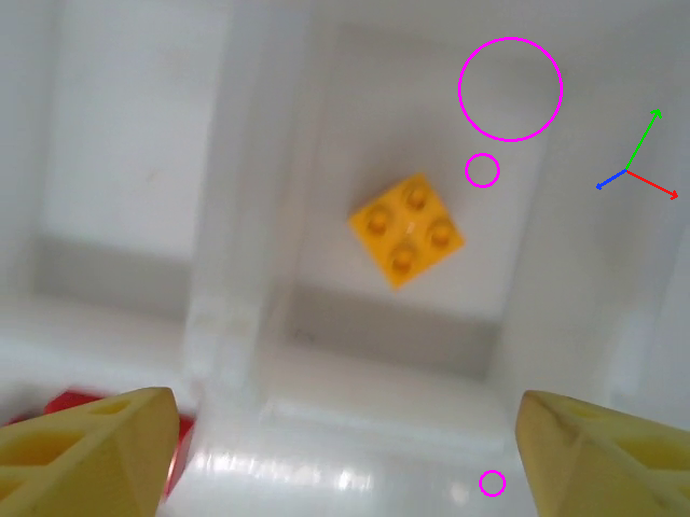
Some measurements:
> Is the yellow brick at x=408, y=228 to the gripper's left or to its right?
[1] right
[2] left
1
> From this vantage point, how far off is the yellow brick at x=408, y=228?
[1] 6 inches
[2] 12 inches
1
